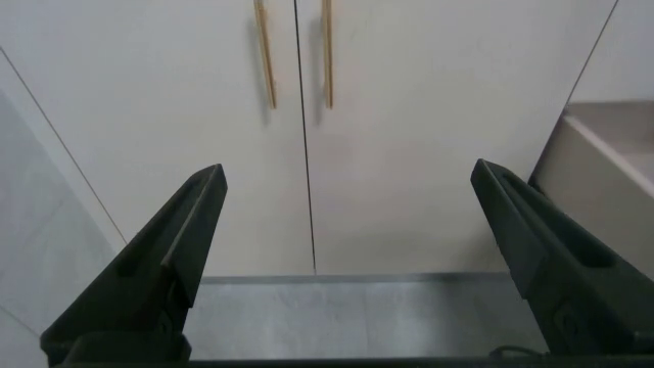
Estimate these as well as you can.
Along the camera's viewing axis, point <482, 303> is 0.814 metres out.
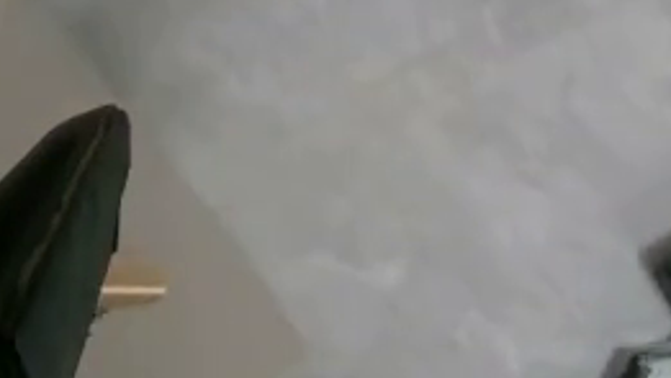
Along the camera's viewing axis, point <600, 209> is 0.767 metres out.
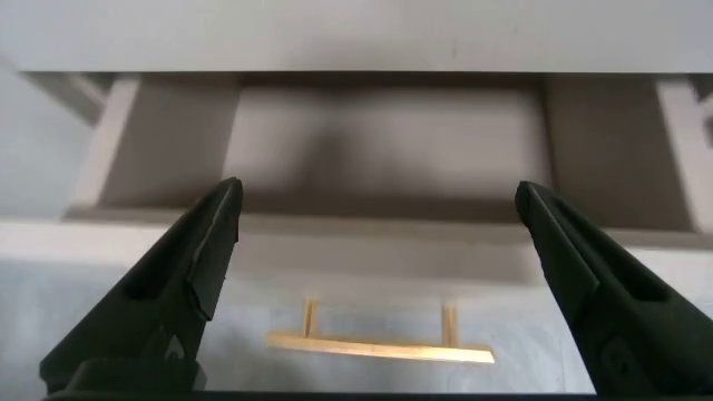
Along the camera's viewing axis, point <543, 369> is 0.589 metres out.
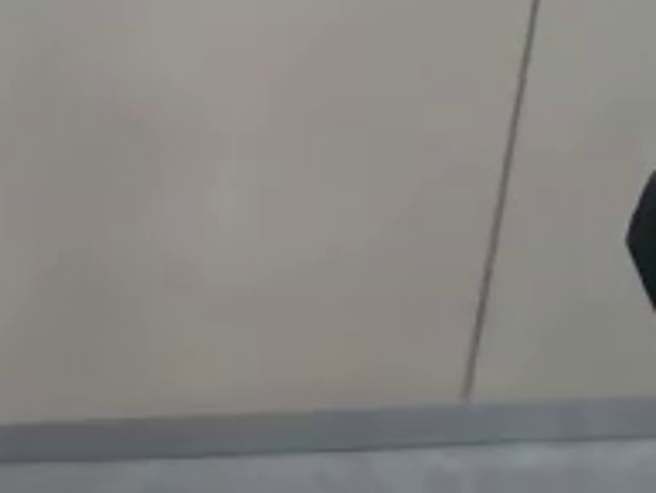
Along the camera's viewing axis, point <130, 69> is 0.603 metres out.
